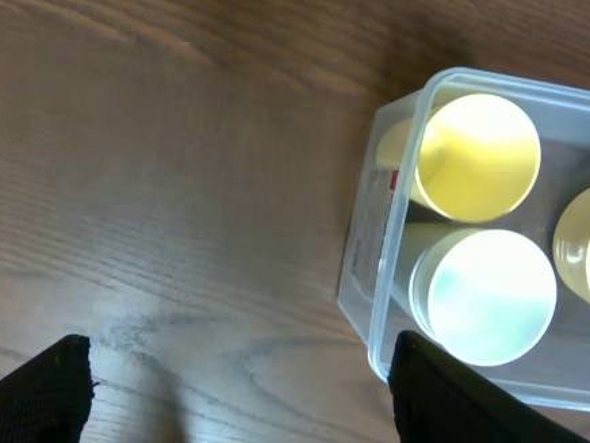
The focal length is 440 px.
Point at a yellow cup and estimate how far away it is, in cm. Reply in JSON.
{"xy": [479, 159], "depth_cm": 29.7}
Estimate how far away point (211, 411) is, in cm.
35.0
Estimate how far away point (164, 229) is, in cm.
33.2
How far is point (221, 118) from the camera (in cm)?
32.7
